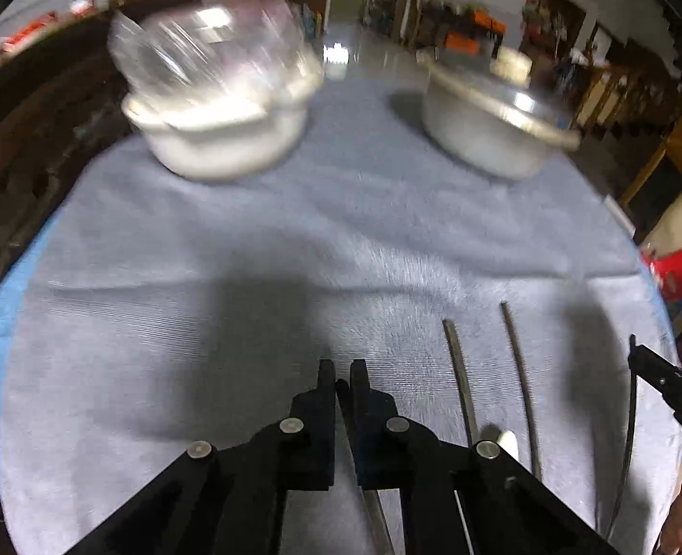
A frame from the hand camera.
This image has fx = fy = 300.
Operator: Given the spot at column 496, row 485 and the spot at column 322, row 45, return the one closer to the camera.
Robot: The spot at column 496, row 485
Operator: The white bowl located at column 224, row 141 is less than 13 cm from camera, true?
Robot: No
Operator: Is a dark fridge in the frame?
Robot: No
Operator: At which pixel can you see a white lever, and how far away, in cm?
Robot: This image doesn't seem to have a white lever in it.
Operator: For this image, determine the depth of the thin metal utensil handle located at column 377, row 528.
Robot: 9.9 cm
